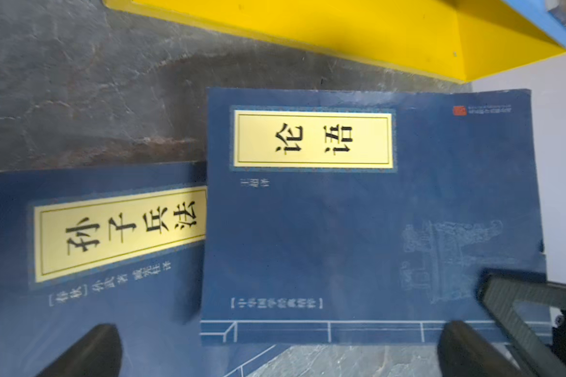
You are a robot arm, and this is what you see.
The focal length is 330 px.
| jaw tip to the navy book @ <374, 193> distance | 11 cm |
